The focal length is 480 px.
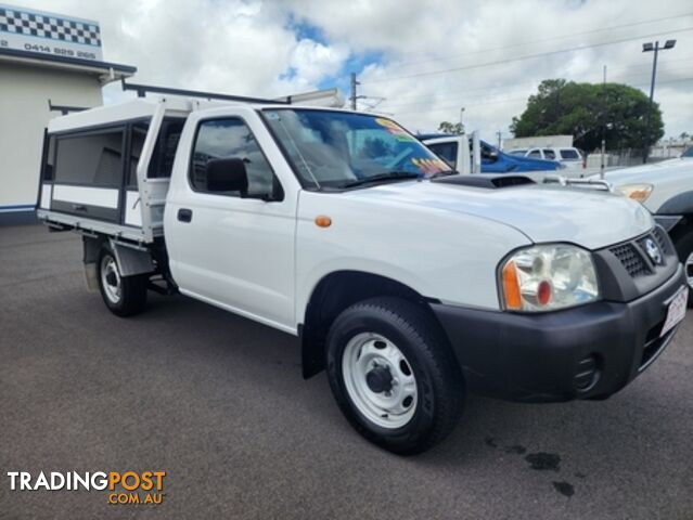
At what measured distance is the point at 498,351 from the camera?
209 centimetres

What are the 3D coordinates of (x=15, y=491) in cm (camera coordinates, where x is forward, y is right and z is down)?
(244, -168, 117)

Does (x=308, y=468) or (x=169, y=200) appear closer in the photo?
(x=308, y=468)

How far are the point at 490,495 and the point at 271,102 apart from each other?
4310mm

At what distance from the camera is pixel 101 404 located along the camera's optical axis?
3.32m

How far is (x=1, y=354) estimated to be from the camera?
426 cm

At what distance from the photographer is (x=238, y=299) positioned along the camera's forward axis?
134 inches

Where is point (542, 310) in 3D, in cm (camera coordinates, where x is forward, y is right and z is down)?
(205, 84, 21)

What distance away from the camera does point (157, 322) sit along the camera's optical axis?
16.5 feet

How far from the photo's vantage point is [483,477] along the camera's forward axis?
8.10ft

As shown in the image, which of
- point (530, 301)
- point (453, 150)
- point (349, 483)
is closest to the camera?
point (530, 301)

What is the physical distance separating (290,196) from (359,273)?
2.11ft

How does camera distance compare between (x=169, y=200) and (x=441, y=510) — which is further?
(x=169, y=200)

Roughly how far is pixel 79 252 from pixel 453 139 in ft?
24.9

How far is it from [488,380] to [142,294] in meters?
4.02

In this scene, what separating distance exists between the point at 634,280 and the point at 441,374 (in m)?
1.04

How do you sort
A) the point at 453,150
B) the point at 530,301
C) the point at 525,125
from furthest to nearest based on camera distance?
the point at 525,125
the point at 453,150
the point at 530,301

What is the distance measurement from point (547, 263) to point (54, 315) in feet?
17.4

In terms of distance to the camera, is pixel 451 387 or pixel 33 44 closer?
pixel 451 387

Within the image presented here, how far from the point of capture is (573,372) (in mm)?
2031

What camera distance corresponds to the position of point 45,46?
1402 cm

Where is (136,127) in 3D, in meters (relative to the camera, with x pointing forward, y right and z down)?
(4.29, -1.87, -1.18)

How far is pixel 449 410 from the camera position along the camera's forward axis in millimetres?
2350
